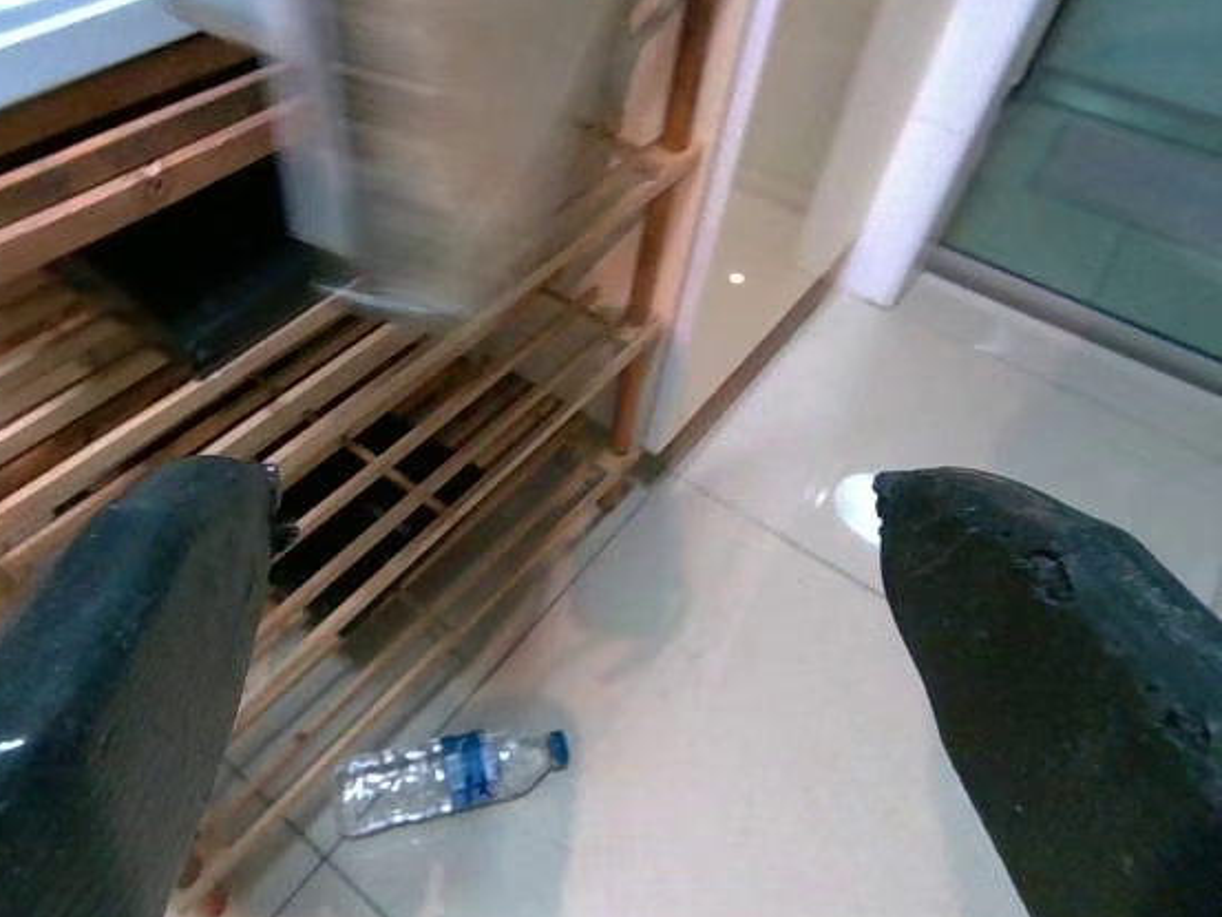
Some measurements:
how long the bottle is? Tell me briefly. About 21.4 cm, I think.
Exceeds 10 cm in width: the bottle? No
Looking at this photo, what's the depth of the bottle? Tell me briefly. It's 77.3 cm away.
